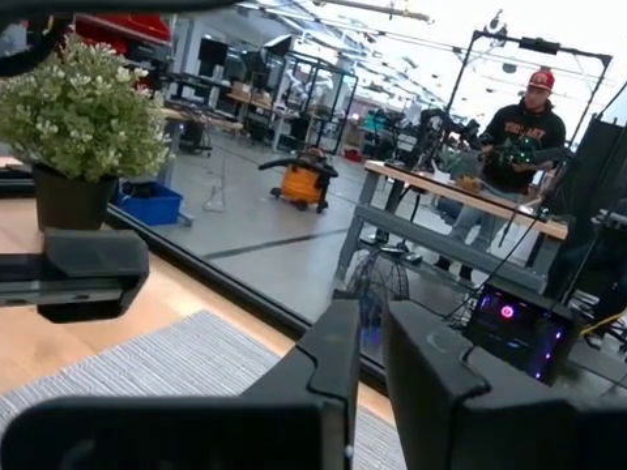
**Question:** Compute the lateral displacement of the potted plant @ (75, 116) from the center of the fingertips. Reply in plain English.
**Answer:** The lateral shift required before the jaws line up with the potted plant @ (75, 116) is 259mm left.

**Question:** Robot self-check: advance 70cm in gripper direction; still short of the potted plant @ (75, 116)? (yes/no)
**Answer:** no

